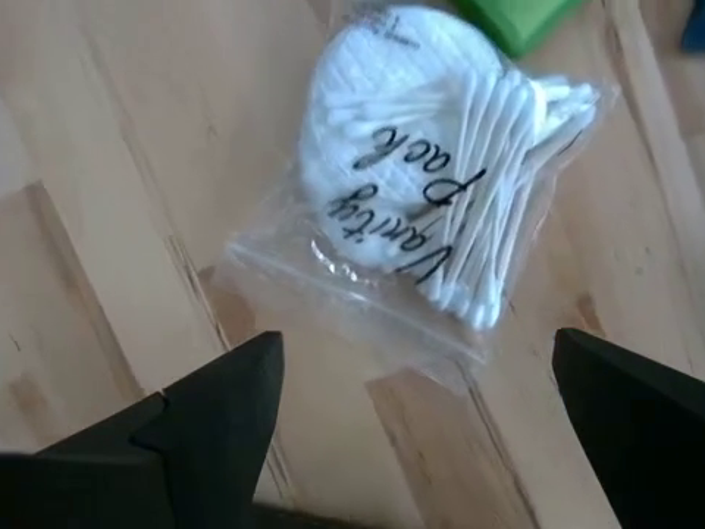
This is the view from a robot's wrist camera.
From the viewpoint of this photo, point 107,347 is 19.9 centimeters away.
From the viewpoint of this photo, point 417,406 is 18.0 centimeters away.
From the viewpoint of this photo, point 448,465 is 18.2 centimeters away.
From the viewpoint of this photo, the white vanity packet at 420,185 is 14.8 centimeters away.
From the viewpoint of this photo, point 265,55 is 17.0 centimeters away.
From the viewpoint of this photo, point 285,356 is 18.7 centimeters away.
